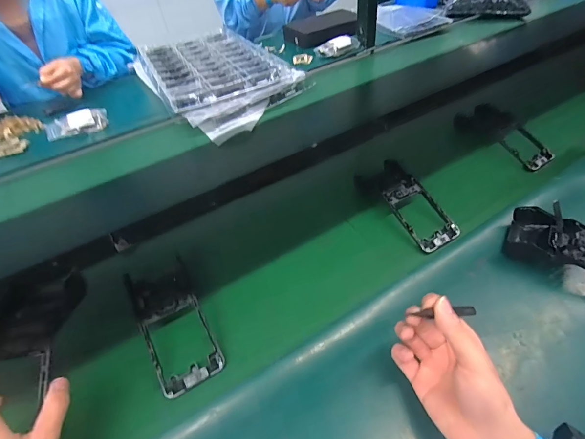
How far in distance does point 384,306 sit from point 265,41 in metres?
1.183

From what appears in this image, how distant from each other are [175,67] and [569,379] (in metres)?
1.033

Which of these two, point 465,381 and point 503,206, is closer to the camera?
point 465,381

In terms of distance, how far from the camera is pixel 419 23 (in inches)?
43.46

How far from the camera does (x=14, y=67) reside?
37.87 inches

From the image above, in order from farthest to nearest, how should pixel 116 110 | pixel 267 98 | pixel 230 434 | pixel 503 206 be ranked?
pixel 116 110
pixel 267 98
pixel 503 206
pixel 230 434

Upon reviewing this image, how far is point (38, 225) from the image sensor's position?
2.800ft

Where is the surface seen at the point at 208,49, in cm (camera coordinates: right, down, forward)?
(-24.3, -50.3, 102.1)

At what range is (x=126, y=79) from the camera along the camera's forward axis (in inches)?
41.88

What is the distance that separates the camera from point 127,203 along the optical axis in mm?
857

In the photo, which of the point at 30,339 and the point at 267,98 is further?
the point at 267,98

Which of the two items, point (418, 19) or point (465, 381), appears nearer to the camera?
point (465, 381)

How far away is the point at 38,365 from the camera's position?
13.65 inches

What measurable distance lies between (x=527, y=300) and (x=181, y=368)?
0.429m

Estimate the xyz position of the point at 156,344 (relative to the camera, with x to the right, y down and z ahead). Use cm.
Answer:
(-16.1, 14.9, 41.7)

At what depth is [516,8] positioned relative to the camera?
109.0 cm

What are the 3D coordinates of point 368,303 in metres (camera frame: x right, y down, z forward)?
(0.099, 0.107, 0.429)

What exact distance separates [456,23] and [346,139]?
0.740 metres

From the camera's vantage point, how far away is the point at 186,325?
429 millimetres

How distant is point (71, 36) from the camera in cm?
99.1

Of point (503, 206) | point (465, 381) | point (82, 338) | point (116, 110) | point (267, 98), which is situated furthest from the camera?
point (116, 110)

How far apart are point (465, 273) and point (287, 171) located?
0.386 meters

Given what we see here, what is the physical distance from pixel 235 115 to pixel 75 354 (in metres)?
0.587
